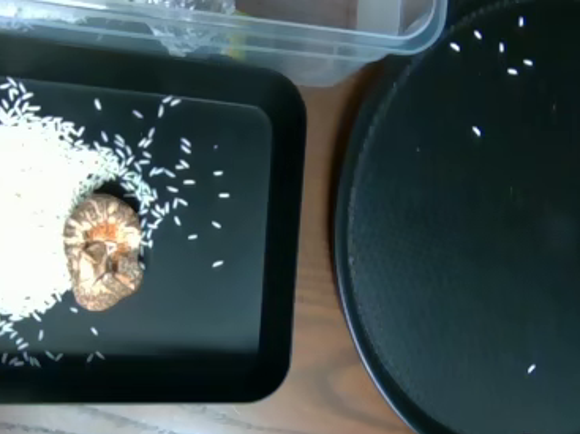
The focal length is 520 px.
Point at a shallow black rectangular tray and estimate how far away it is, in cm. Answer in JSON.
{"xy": [274, 237], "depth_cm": 32.3}
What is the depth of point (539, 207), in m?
0.36
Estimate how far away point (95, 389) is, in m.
0.30
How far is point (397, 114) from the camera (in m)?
0.34
